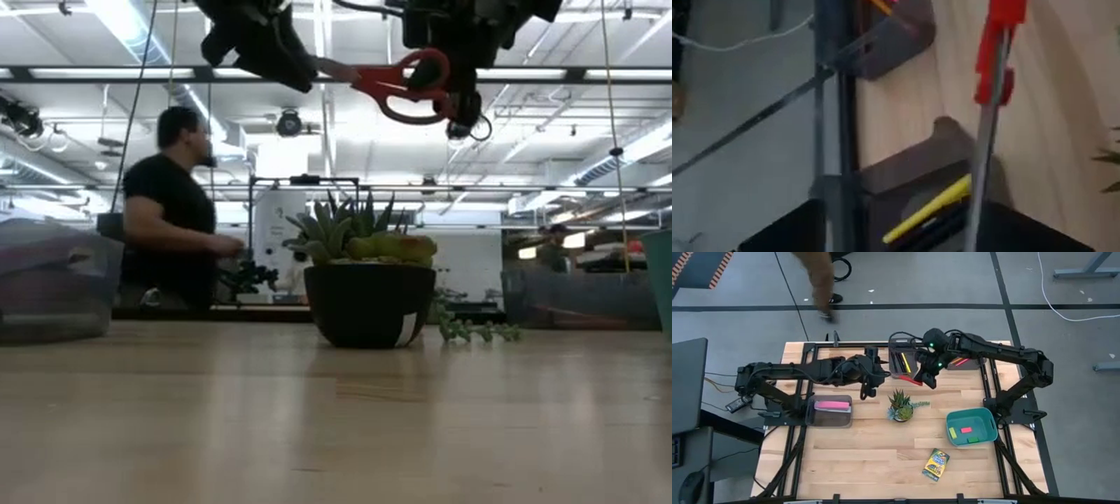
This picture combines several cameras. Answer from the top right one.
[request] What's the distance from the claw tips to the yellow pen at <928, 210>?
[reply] 12.0 in
